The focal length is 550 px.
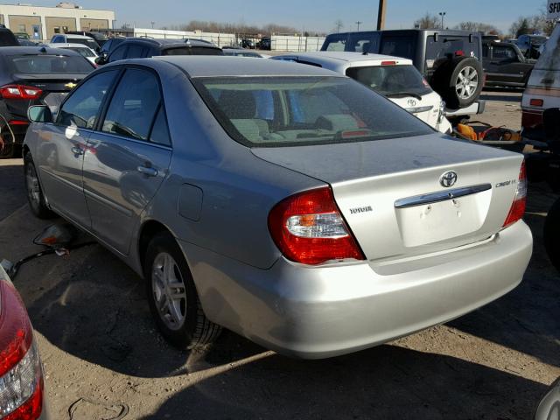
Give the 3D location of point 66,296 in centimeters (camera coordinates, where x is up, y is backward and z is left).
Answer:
(-59, -379, 147)

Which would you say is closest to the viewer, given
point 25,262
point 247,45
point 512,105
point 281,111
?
point 281,111

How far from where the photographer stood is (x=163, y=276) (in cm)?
313

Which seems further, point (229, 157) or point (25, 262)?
point (25, 262)

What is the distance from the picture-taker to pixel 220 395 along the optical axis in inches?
107

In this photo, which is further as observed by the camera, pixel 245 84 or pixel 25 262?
pixel 25 262

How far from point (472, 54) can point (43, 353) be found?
9.34 m

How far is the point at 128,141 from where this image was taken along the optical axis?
11.1ft

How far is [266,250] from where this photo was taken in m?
2.31

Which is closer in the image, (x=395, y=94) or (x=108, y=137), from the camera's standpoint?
(x=108, y=137)

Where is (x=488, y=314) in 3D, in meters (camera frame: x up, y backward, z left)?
(-0.68, -3.58, -1.36)

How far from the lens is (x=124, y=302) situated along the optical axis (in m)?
3.71

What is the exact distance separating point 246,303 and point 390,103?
1846 mm

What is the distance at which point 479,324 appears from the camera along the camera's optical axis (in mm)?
3447

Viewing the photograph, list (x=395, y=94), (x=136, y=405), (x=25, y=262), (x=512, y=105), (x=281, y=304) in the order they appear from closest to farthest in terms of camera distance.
(x=281, y=304), (x=136, y=405), (x=25, y=262), (x=395, y=94), (x=512, y=105)

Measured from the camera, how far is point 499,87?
2062cm

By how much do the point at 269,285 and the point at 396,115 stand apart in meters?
1.63

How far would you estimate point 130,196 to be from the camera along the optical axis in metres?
3.24

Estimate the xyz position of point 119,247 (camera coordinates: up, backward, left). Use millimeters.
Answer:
(-241, -3562, 1039)

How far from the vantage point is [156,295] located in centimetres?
321

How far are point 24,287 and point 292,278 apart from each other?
255 cm

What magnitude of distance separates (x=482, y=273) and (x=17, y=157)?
775 cm

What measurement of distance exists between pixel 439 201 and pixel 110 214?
2112mm
